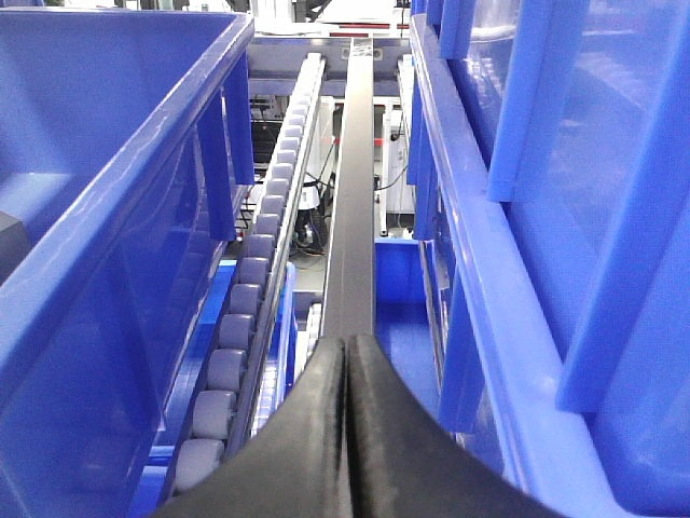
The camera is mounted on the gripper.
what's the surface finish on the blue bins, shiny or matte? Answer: shiny, smooth plastic
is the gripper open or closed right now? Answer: It looks closed, with the two dark fingers touching.
Tell me the distance between the camera and the roller rail near (253, 280). Report lengths in centimeters. Answer: 47.4 cm
Let me know the depth of the surface at (562, 186). Report lengths in centimeters. Answer: 16.7 cm
between the surface at (64, 145) and the surface at (404, 482) which is further from camera Answer: the surface at (64, 145)
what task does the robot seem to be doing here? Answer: picking from bins on a rack
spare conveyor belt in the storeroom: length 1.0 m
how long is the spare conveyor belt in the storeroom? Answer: The spare conveyor belt is 1.0 m long.
